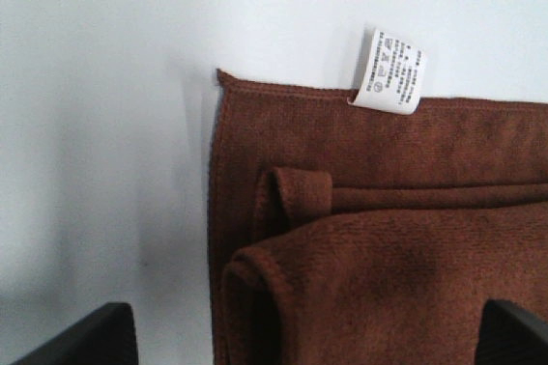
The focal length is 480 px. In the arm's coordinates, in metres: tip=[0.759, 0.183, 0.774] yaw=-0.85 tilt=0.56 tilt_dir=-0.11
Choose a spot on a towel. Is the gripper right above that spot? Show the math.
Towel: pixel (365, 227)
Going straight down, the gripper lands at: (301, 332)
Offset right in the image ≈ 0.029 m
Offset up in the image ≈ 0.026 m
Image right, in the arm's axes = (cos(yaw), sin(yaw)) = (cos(-0.85), sin(-0.85)) = (0.660, -0.751)
Image up, in the arm's axes = (-sin(yaw), cos(yaw)) = (0.751, 0.660)
Move = offset right * image right + offset up * image up = 0.029 * (0.660, -0.751) + 0.026 * (0.751, 0.660) = (0.039, -0.005) m
New position = tip + move = (0.759, 0.183) + (0.039, -0.005) = (0.798, 0.178) m
Distance to move = sqrt(0.039^2 + (-0.005)^2) = 0.039 m
Lined up (within 0.02 m)? 0.039 >= 0.02, so no
